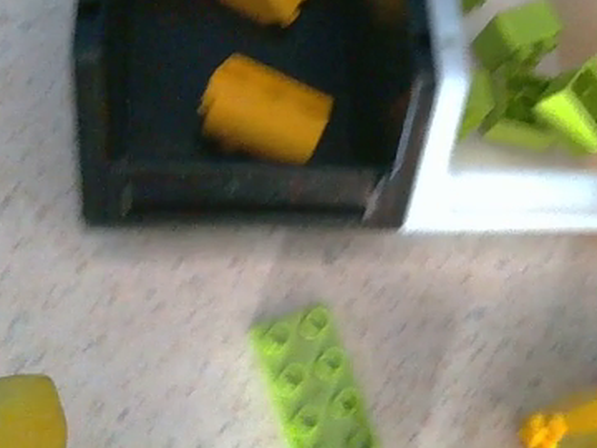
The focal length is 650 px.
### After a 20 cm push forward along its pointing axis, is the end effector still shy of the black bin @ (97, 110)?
no

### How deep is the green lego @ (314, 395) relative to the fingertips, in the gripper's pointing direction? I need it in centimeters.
11

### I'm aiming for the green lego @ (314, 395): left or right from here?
left

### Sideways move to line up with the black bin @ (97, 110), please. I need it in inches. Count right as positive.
-4

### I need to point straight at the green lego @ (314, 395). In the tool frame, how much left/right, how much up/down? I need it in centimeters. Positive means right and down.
[-2, 11]

